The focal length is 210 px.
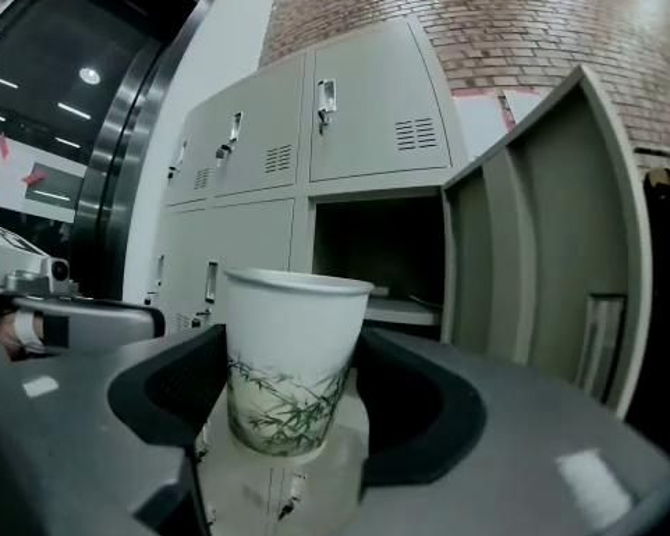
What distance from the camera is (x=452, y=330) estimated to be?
314 millimetres

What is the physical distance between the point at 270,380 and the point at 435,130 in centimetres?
43.1

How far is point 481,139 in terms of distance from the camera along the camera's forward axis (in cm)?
63.9

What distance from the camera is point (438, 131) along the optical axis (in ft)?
1.05

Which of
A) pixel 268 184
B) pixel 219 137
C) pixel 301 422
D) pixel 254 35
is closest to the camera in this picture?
pixel 301 422

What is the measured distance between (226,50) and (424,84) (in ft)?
4.09

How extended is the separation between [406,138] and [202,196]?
21.64 inches

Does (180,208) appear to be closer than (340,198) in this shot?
No

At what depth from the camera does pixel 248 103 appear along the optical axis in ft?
1.53

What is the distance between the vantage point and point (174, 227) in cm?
55.1

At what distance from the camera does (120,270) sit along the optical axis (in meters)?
0.49

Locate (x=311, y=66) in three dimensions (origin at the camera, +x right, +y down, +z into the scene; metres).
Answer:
(-0.040, -0.529, 0.400)

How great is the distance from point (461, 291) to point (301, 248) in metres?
0.28

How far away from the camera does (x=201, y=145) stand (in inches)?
20.91

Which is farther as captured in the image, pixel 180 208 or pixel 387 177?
pixel 180 208

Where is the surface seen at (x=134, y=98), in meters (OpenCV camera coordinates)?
(-0.886, -0.741, 0.479)

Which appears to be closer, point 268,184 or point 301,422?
point 301,422

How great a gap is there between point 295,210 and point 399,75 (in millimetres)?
370

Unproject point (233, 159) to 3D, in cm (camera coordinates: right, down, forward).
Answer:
(-27.2, -29.2, 47.4)

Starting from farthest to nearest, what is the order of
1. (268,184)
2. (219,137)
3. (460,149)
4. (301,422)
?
(219,137)
(268,184)
(460,149)
(301,422)

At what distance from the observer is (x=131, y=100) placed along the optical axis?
18.63 inches

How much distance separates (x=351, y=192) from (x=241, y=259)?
285mm

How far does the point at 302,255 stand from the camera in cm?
40.3
